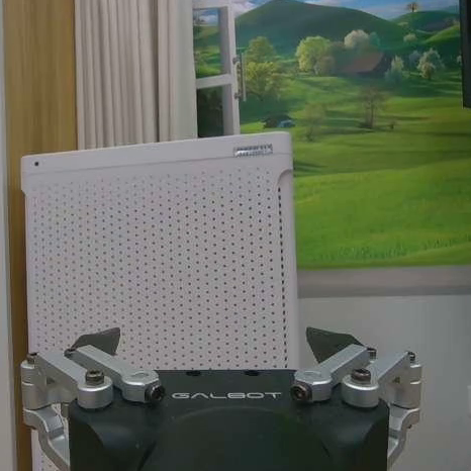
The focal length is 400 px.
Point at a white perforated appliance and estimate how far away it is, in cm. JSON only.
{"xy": [162, 241], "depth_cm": 75.7}
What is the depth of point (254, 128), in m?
1.203
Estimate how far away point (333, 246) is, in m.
1.177
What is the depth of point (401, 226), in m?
1.137
